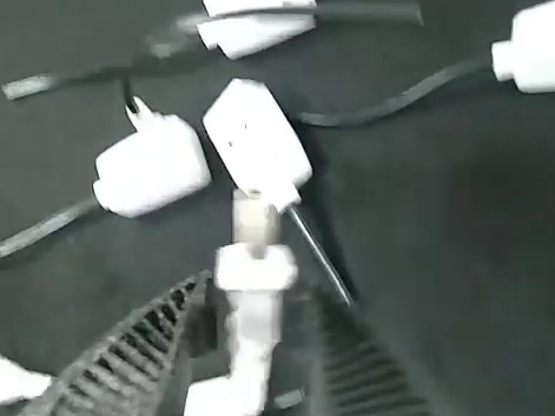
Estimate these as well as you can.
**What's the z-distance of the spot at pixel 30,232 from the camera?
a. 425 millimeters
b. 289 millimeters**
b.

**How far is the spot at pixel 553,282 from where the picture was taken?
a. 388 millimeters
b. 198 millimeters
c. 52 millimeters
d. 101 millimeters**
b.

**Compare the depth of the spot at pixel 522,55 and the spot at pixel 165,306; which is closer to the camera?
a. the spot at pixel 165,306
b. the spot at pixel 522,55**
a.

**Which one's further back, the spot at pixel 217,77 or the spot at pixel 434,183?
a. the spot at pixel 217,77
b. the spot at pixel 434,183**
a.

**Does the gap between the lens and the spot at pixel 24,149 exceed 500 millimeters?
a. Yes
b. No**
b.

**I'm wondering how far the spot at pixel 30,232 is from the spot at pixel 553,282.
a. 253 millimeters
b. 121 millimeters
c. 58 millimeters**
a.

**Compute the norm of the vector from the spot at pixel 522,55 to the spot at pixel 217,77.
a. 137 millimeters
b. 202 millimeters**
a.

